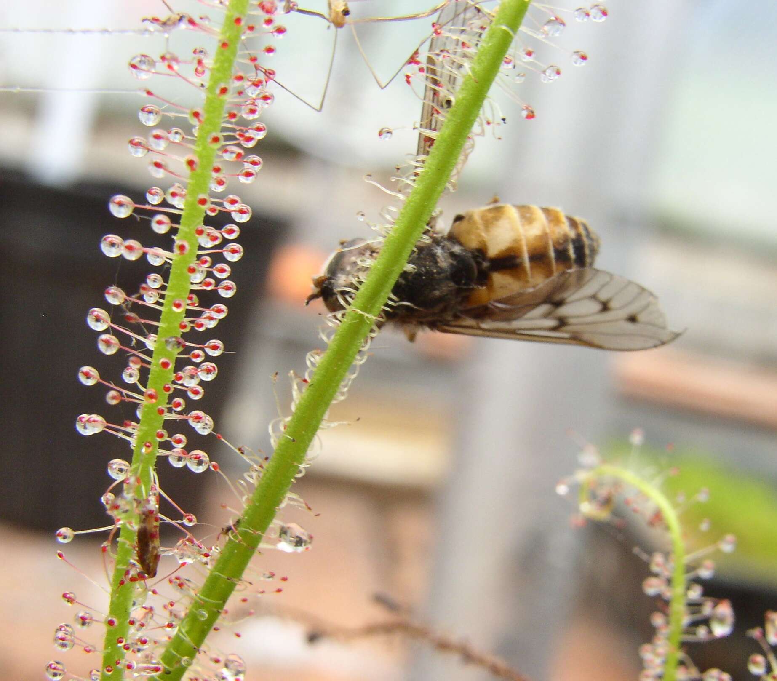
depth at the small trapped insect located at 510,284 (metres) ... 0.058
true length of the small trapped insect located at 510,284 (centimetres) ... 1.7
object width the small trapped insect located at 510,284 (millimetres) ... 7
